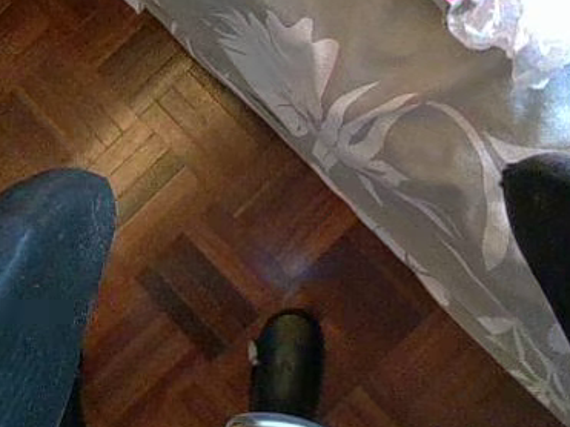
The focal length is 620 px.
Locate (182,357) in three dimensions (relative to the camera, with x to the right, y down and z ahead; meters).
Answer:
(-0.120, 0.164, 0.744)

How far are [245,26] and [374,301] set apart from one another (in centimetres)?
43.9

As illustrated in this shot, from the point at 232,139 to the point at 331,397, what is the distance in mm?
318

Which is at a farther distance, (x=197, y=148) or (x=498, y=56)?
(x=197, y=148)

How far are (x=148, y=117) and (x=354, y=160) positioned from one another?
1.392 ft

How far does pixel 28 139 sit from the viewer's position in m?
0.748

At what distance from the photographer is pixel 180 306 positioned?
0.740 metres

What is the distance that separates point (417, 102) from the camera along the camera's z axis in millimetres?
293

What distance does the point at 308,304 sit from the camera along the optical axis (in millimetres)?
728

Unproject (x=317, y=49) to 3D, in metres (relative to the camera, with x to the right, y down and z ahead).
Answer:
(0.016, -0.084, 0.310)

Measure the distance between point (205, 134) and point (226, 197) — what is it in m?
0.077

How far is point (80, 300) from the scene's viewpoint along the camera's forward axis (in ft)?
0.307

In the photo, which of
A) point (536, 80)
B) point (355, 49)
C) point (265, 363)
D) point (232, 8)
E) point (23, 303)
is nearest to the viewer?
point (23, 303)

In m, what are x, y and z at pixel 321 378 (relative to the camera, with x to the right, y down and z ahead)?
(0.041, 0.188, 0.733)

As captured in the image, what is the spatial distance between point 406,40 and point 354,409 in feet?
1.796

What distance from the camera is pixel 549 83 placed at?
26.0cm

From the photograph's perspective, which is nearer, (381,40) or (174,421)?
(381,40)

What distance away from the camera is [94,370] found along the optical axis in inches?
29.65

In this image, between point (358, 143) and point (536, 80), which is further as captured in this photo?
point (358, 143)

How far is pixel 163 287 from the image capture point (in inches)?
29.13

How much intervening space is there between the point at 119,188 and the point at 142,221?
48 millimetres

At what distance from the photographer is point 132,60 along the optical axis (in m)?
0.727

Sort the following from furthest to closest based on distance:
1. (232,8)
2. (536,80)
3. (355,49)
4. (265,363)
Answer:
1. (265,363)
2. (232,8)
3. (355,49)
4. (536,80)
